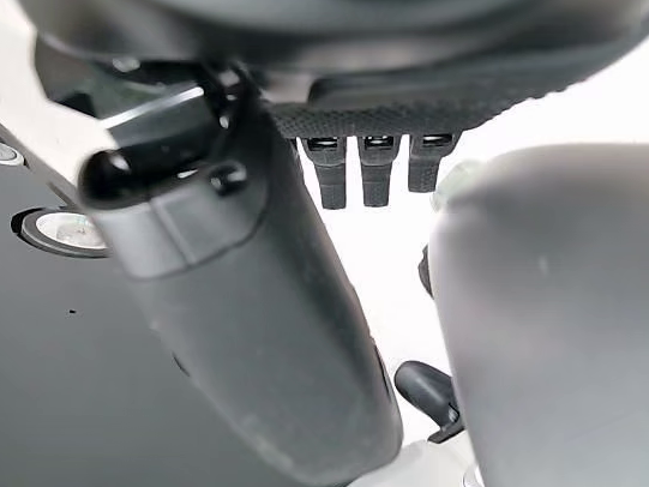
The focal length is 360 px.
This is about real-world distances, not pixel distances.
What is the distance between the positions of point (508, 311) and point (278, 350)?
0.055 m

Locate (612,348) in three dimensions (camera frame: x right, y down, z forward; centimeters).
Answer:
(5.5, 2.0, 6.8)

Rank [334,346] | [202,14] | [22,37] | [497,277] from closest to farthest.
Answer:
[202,14] → [334,346] → [497,277] → [22,37]

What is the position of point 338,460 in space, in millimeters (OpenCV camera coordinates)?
(3, 45, 75)

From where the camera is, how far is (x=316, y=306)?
2.41 inches

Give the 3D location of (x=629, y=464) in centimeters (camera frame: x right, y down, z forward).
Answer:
(5.2, 3.8, 6.1)

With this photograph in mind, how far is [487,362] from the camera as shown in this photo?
8.2cm

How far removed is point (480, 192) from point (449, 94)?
5.5cm

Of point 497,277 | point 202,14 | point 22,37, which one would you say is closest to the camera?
point 202,14

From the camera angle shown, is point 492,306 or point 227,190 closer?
point 227,190

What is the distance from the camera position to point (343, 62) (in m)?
0.054

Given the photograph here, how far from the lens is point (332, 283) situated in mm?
65

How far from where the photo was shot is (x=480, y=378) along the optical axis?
82mm

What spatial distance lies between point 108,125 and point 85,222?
889 millimetres

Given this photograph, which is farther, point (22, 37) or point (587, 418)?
point (22, 37)

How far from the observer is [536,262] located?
3.51 inches

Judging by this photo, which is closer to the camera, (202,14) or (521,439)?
(202,14)

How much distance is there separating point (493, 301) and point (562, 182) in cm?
4.0

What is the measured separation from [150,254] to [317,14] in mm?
38

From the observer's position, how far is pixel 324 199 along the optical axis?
0.159 m

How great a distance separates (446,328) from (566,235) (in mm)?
37

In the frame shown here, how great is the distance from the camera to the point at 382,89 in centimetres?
6.0

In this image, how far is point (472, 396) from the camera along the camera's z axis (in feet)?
0.275
